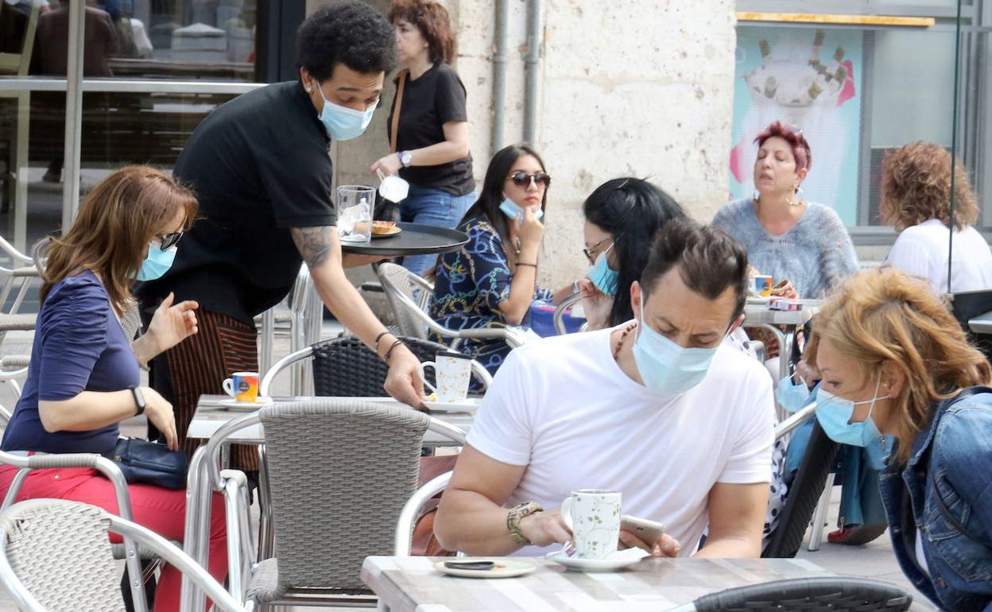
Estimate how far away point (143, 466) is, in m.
7.30
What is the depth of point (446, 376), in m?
8.09
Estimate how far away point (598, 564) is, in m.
4.86
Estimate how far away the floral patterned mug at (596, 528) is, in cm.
482.4
